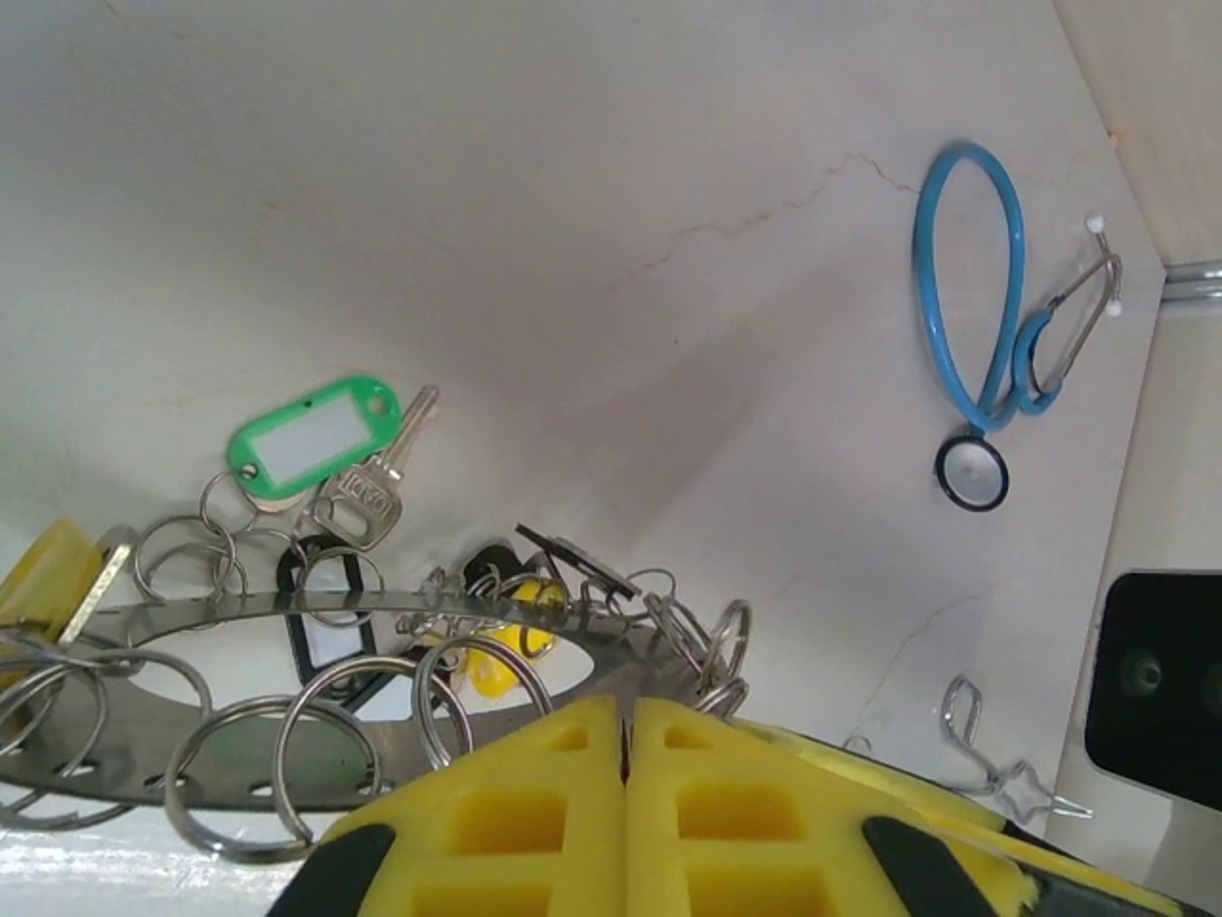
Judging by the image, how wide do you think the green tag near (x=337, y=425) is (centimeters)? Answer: Roughly 2.2 centimeters.
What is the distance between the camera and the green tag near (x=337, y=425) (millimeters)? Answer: Around 210 millimeters.
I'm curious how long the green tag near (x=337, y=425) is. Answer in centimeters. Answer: That's around 4.8 centimeters.
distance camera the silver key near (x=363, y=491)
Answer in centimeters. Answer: Looks like 21.7 centimeters.
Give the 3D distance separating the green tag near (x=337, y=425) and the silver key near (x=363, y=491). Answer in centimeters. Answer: Just about 2.1 centimeters.
